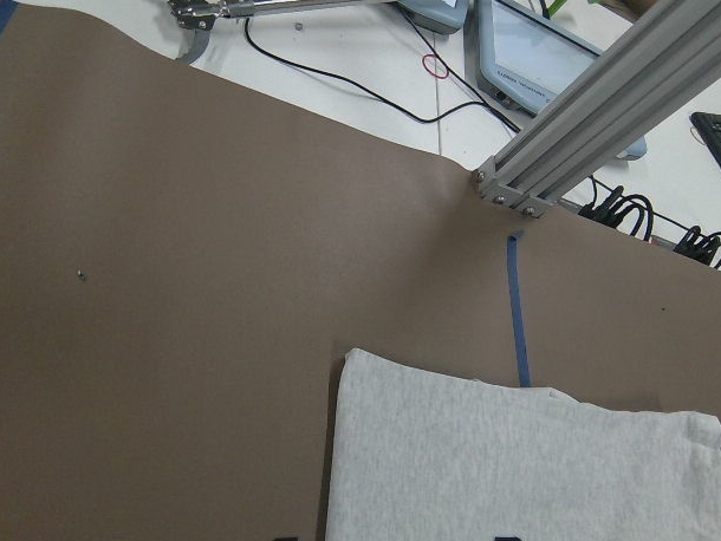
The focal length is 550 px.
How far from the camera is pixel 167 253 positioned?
1.061 feet

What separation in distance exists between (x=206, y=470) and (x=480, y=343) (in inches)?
8.40

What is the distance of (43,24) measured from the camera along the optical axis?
0.35m

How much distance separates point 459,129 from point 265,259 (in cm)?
42.1

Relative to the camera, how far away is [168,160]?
1.154 ft

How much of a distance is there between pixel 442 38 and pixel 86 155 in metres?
0.58

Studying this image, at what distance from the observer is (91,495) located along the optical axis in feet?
0.83

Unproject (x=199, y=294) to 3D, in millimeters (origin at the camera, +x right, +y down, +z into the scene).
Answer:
(-94, 14, 321)

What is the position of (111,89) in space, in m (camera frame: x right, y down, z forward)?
(-0.161, -0.118, 0.356)

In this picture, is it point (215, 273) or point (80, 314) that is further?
point (215, 273)

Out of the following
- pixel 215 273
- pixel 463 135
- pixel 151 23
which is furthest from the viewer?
pixel 463 135

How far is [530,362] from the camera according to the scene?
1.375 ft

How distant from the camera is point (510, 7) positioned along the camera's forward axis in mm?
837

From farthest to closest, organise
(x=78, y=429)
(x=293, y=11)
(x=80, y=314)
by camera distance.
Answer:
1. (x=293, y=11)
2. (x=80, y=314)
3. (x=78, y=429)

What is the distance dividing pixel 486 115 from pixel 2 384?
63.7 cm

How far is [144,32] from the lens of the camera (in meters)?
0.53

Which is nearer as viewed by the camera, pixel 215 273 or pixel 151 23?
pixel 215 273

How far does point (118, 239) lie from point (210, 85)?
0.14 m

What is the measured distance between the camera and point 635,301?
1.691 ft

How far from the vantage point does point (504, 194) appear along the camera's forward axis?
0.47 meters

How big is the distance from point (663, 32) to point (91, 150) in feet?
1.18

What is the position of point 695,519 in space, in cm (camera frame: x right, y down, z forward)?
(26.0, 19.3, 42.5)

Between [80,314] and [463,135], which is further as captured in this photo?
[463,135]
